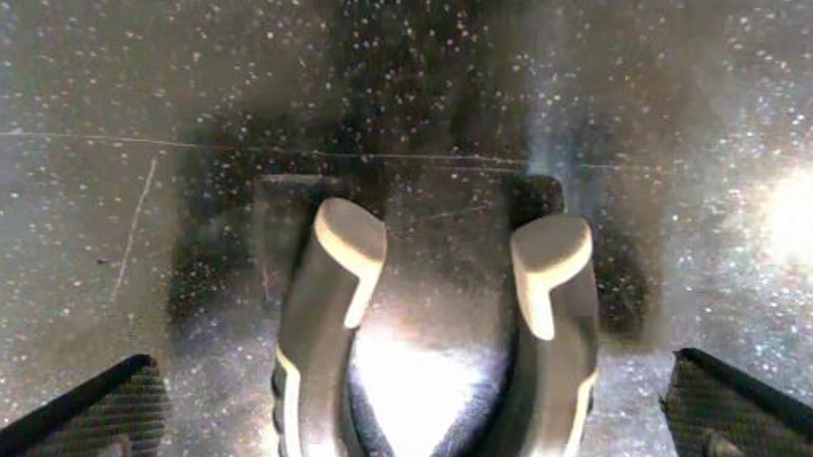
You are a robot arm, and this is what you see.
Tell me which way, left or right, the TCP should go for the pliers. right
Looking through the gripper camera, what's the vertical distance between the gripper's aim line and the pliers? down: 1.1 centimeters
